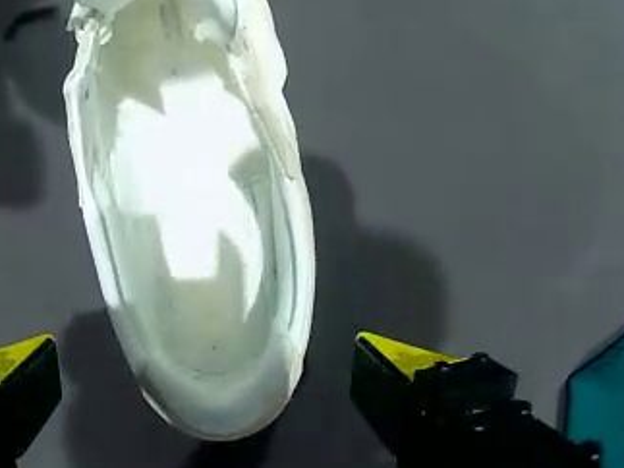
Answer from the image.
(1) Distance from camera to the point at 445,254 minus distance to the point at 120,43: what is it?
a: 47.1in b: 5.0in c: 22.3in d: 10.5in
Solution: b
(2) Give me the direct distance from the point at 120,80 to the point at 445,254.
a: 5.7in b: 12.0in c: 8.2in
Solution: c
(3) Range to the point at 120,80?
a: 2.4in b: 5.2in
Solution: b
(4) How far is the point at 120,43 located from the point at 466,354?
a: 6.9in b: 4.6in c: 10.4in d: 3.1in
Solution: c
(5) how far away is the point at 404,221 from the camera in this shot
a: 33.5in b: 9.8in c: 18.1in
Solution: b
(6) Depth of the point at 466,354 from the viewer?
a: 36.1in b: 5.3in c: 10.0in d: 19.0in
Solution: c
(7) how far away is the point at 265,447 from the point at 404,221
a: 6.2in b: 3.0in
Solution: a
